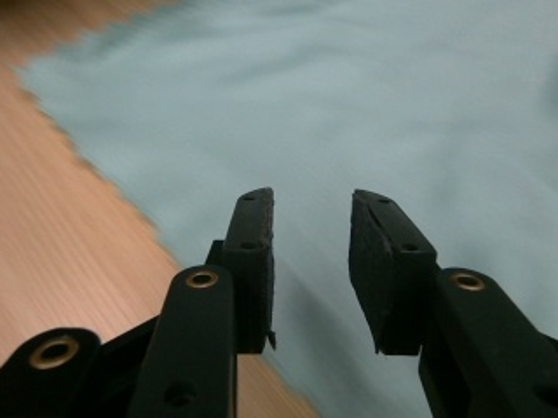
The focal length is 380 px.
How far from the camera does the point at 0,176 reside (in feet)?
0.52

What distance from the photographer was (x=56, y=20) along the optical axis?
0.693 feet

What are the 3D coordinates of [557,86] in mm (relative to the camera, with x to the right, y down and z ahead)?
(133, -59, 179)

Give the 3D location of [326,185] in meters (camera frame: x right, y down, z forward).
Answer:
(0.019, -0.009, 0.152)

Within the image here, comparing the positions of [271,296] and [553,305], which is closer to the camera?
[271,296]

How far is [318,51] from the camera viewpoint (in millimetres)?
193

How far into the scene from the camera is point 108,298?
0.13m

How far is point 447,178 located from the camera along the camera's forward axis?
0.15 metres

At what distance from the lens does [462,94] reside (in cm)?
17.6

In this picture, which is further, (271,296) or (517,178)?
(517,178)

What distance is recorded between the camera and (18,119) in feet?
0.57

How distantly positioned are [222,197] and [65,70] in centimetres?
11.4

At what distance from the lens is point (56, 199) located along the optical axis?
152 mm

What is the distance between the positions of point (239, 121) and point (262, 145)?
18mm

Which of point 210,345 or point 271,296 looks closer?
point 210,345

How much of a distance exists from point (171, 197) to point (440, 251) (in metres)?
0.10

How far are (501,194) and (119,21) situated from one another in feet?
0.69
